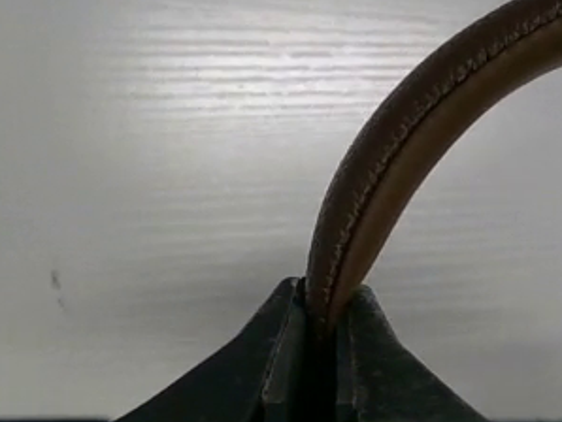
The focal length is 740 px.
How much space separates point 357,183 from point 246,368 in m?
0.04

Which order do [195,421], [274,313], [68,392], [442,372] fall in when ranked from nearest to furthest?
[195,421], [274,313], [68,392], [442,372]

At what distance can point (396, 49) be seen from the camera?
0.912ft

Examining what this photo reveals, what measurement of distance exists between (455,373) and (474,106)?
17.5 cm

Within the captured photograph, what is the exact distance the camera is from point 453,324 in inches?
10.70

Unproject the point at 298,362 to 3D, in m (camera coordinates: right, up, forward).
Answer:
(0.003, -0.022, 0.107)

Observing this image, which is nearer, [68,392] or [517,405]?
[68,392]

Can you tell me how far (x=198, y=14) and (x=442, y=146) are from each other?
16.5 centimetres

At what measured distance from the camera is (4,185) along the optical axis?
0.794 feet

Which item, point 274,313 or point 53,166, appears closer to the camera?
point 274,313

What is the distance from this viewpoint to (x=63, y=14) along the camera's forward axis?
0.825ft

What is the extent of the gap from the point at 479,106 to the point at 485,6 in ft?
0.62

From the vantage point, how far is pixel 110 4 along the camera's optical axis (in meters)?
0.26

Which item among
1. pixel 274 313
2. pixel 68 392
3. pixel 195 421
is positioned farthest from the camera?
pixel 68 392

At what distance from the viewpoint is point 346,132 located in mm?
270

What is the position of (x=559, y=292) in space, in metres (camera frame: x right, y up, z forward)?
(0.110, -0.033, 0.283)

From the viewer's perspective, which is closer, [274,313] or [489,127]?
[274,313]

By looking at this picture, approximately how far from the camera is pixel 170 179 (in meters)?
0.25

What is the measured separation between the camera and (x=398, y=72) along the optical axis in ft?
0.91

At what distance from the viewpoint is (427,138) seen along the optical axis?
0.383 feet

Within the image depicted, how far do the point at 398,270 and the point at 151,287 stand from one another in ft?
0.29

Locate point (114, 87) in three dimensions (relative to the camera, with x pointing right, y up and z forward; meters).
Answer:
(-0.055, 0.041, 0.253)

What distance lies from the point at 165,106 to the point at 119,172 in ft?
0.09
